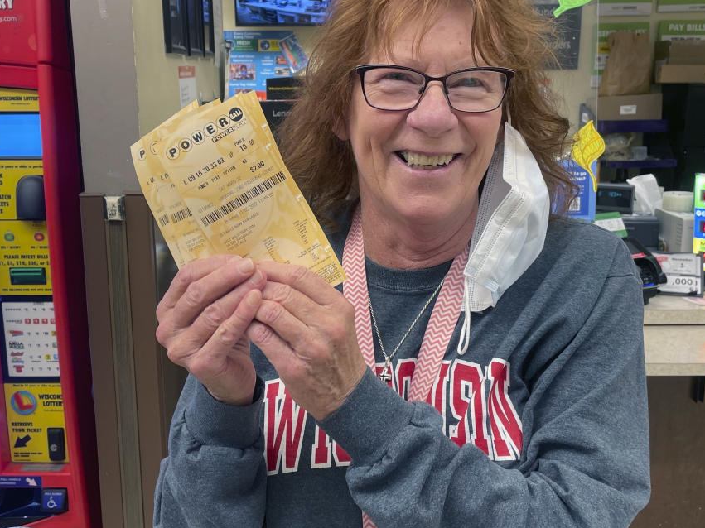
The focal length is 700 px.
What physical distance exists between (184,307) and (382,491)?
1.08 feet

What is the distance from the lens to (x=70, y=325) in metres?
2.08

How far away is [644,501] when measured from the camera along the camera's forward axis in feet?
3.09

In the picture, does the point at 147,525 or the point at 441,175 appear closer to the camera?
the point at 441,175

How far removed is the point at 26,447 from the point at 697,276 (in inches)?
94.8

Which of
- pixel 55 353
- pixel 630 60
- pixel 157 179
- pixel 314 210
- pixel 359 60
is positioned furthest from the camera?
pixel 630 60

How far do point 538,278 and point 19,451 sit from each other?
69.7 inches

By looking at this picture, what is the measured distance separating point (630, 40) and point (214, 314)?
7289 millimetres

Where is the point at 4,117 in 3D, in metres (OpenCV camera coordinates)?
(-0.97, -0.41, 1.92)

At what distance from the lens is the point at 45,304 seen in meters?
2.04

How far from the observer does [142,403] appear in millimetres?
2106

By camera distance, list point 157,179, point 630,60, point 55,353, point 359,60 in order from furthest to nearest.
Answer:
point 630,60, point 55,353, point 359,60, point 157,179

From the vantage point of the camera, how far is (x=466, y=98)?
1017 millimetres

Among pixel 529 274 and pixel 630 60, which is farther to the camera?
pixel 630 60

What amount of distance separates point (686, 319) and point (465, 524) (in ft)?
6.47

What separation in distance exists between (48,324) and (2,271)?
203mm

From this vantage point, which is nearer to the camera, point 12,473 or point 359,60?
point 359,60

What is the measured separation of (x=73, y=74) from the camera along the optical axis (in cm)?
203

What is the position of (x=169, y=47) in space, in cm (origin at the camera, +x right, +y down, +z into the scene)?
(-57, -68, 218)

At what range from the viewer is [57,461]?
2152mm

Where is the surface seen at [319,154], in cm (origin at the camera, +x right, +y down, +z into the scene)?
(-6, -19, 124)

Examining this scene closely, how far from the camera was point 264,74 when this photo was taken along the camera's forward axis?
7.25 metres

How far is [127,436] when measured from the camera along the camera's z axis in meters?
2.14
